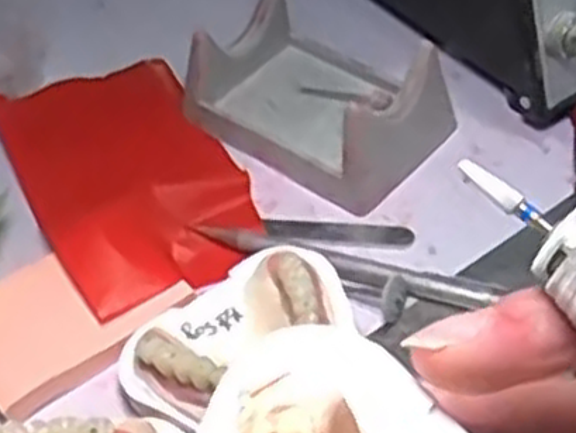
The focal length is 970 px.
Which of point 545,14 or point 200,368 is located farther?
point 545,14

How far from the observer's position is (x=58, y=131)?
1.373ft

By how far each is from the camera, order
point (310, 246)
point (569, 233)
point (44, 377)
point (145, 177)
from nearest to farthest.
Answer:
point (569, 233)
point (44, 377)
point (310, 246)
point (145, 177)

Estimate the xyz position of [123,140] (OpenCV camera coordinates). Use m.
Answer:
(-0.071, -0.033, 0.417)

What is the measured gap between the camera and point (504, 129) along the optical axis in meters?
0.40

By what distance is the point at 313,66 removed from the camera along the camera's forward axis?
0.43 metres

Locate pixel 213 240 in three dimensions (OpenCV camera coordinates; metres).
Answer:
(-0.028, 0.009, 0.369)

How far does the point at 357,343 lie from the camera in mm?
170

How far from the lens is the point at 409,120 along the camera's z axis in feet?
1.24

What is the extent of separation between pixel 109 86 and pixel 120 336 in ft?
0.50

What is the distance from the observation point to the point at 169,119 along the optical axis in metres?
0.42

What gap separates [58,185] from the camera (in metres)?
0.40

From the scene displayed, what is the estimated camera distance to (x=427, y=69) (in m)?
0.38

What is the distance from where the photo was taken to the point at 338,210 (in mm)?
378

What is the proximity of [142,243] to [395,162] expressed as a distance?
10.2 centimetres

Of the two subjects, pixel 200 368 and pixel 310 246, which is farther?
pixel 310 246

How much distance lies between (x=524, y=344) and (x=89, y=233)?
0.23m

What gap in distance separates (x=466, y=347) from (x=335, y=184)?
217mm

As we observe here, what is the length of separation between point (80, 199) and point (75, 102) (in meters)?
0.06

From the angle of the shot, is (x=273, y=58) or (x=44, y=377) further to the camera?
(x=273, y=58)

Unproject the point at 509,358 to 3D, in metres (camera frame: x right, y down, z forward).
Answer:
(0.036, 0.023, 0.160)

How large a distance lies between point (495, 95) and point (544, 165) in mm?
47

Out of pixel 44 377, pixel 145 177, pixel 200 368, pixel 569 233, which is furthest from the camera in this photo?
pixel 145 177
